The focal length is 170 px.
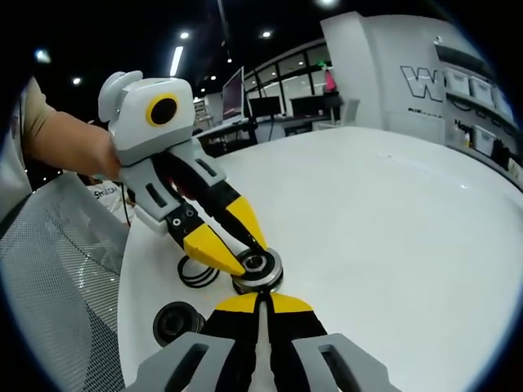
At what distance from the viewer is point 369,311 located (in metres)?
0.090

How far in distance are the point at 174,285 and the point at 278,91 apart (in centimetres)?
442.7

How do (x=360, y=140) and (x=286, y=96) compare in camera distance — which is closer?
(x=360, y=140)

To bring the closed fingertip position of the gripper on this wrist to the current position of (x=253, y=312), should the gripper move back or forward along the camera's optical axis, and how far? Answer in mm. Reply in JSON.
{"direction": "back", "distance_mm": 45}

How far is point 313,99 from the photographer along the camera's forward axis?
7.708 ft

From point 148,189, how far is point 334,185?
255mm

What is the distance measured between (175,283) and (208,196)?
0.095m

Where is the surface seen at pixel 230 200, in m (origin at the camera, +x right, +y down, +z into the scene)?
(-0.027, -0.005, 0.136)

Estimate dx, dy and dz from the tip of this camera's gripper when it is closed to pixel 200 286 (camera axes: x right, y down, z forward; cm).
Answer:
(-6.2, 1.1, 1.0)

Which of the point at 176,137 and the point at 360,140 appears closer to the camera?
the point at 176,137

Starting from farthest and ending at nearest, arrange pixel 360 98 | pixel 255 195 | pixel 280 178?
1. pixel 360 98
2. pixel 280 178
3. pixel 255 195

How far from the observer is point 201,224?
11.5 cm

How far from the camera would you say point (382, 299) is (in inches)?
3.70

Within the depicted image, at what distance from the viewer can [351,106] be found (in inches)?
62.72

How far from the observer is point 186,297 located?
127 mm

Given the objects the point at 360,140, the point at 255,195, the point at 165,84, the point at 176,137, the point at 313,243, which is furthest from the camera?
the point at 360,140

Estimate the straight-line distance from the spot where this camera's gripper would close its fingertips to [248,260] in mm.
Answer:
26

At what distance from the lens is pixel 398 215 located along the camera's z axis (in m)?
0.168

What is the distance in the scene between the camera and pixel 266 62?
9.931ft

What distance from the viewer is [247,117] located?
648 millimetres

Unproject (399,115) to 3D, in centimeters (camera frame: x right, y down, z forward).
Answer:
(84.5, -56.5, 71.0)

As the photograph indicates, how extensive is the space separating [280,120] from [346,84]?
1070 mm

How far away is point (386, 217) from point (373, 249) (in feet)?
0.201

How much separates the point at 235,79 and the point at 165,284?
31.43 inches

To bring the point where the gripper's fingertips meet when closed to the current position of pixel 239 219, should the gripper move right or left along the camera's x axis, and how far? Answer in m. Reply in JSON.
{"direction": "left", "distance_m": 0.023}

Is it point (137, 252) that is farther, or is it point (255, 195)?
point (255, 195)

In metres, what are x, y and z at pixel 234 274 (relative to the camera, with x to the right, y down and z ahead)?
(-0.021, 0.049, 0.117)
